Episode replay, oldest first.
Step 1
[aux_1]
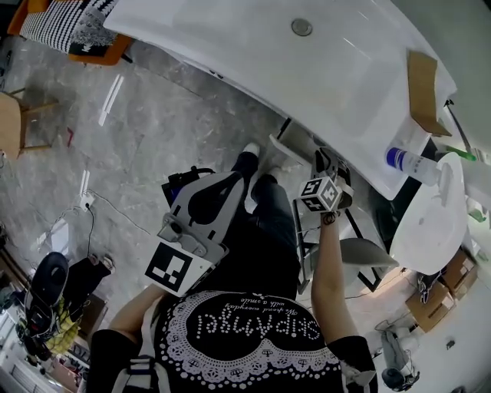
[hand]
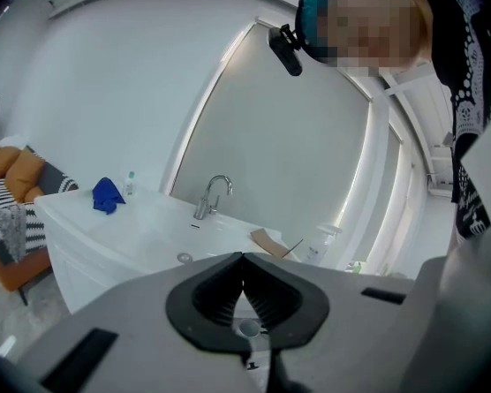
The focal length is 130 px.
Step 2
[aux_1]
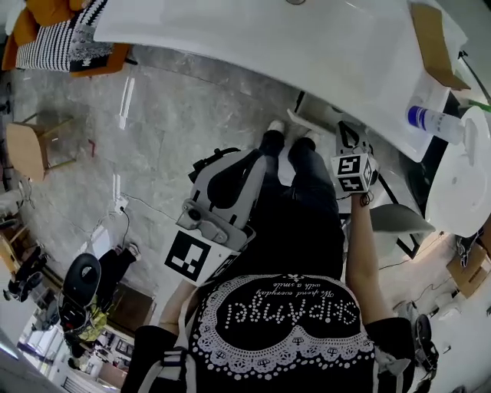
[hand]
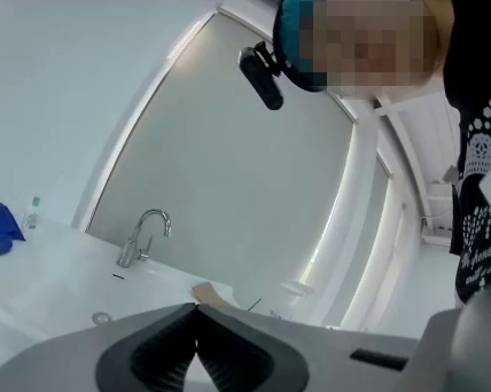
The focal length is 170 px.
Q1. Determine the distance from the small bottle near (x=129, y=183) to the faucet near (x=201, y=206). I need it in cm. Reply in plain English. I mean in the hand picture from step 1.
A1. The distance of the small bottle near (x=129, y=183) from the faucet near (x=201, y=206) is about 38.8 cm.

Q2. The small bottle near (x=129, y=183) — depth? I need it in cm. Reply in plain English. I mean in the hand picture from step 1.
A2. The camera is separated from the small bottle near (x=129, y=183) by 52.6 cm.

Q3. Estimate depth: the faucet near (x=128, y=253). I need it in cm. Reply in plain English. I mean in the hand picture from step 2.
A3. From the lens, the faucet near (x=128, y=253) is about 49.9 cm away.

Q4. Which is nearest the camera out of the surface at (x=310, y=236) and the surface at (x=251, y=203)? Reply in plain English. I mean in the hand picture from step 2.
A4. Looking at the surface at (x=310, y=236) and the surface at (x=251, y=203), what sits nearer the lens is the surface at (x=251, y=203).

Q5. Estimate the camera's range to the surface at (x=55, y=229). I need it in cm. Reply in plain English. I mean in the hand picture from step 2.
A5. From the lens, the surface at (x=55, y=229) is about 38.9 cm away.

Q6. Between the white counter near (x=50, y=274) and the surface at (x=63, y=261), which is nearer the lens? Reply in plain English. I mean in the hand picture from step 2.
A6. Of the surface at (x=63, y=261) and the white counter near (x=50, y=274), the camera is closer to the white counter near (x=50, y=274).

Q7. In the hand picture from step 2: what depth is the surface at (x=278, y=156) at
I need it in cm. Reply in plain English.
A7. Seen from the camera, the surface at (x=278, y=156) lies at a depth of 120.0 cm.

